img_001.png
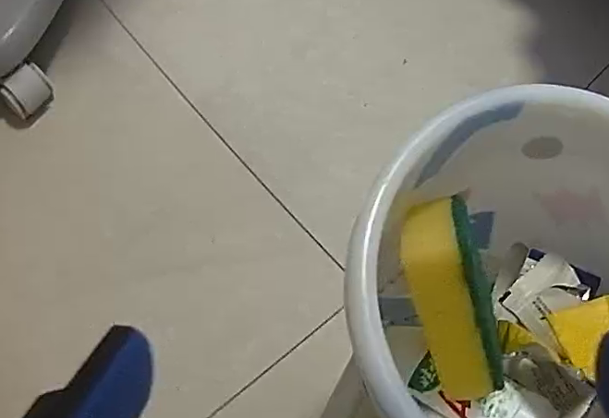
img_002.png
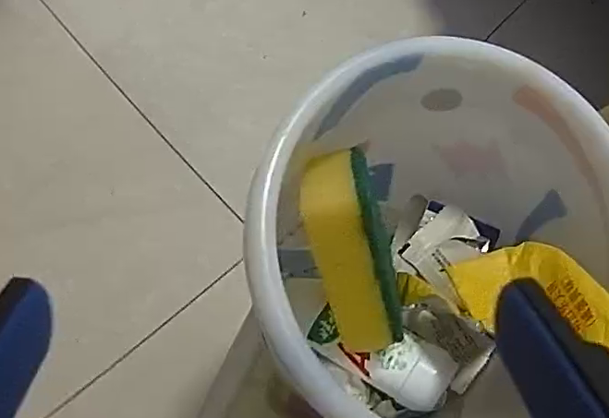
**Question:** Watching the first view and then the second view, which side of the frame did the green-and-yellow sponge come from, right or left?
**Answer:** Right.

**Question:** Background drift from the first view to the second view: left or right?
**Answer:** Left.

